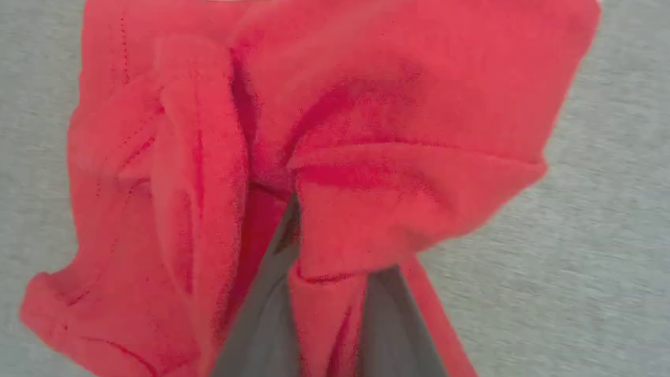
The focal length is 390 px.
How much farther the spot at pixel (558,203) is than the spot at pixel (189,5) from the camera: 25 mm.
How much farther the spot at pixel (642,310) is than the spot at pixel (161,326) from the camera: 21 mm.
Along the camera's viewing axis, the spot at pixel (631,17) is 164 mm out.
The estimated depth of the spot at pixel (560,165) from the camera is 159 mm.
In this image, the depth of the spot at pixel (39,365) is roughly 163 mm.
